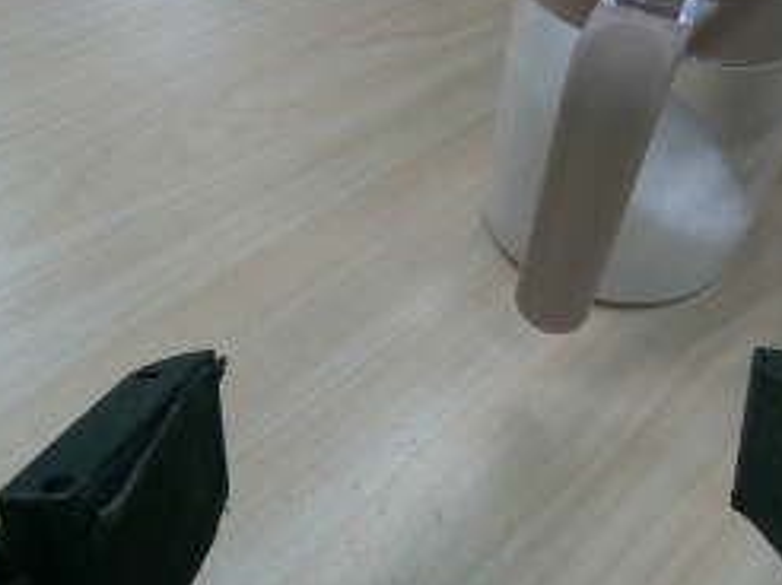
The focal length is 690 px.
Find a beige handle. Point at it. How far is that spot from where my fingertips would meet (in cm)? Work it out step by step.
Where the fingertips would meet: at (488, 383), depth ~ 11.4 cm
Beige handle: at (627, 52), depth ~ 11.9 cm
Forward = object depth - fingertip depth = 11.9 - 11.4 = 0.5 cm
Right of the fingertips ~ 2.5 cm
Down from the fingertips ~ -5.7 cm
Distance = sqrt(forward**2 + right**2 + down**2) = sqrt(0.5**2 + 2.5**2 + (-5.7)**2) = 6.2 cm
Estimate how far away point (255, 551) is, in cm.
14.7
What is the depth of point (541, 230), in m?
0.145
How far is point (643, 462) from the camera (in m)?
0.167
